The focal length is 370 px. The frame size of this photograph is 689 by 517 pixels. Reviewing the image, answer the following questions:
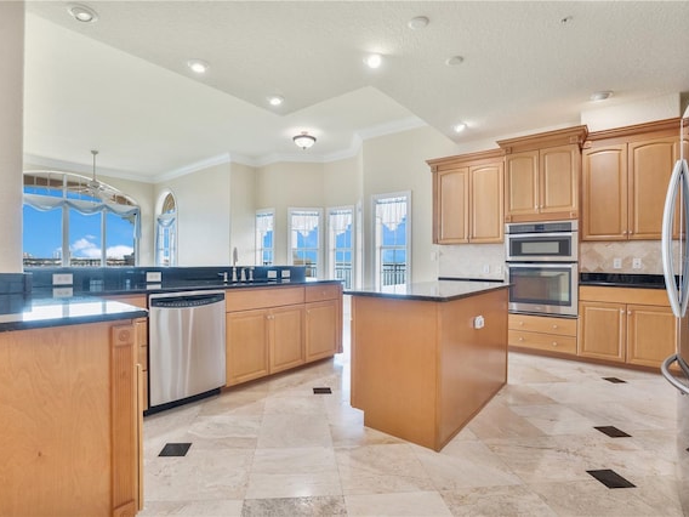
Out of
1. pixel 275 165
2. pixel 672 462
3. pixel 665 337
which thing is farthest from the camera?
pixel 275 165

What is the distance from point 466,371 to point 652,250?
2919 millimetres

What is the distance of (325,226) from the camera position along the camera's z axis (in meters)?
6.88

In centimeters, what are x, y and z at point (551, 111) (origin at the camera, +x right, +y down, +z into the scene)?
(227, -162, 409)

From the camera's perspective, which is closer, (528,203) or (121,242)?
(528,203)

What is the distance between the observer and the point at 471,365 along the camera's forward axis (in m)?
2.58

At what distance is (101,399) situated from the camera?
4.40ft

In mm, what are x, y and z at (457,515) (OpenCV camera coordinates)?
(494, 1124, 1615)

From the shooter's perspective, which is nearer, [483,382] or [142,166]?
[483,382]

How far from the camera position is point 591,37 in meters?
2.71

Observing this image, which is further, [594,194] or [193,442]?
[594,194]

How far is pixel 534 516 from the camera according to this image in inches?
63.5

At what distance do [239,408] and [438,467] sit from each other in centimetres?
151

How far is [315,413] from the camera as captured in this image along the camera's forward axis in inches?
105

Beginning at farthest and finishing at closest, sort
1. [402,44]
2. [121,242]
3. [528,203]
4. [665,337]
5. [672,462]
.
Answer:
[121,242] → [528,203] → [665,337] → [402,44] → [672,462]

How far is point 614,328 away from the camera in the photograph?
3.81m

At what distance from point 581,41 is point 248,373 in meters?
3.71

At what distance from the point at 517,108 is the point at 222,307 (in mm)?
3641

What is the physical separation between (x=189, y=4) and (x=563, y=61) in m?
2.86

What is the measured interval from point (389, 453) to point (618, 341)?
302cm

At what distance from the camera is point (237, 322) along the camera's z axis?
3094mm

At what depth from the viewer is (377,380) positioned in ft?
7.97

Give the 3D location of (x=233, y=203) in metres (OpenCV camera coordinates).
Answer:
(-2.18, -1.08, 7.08)
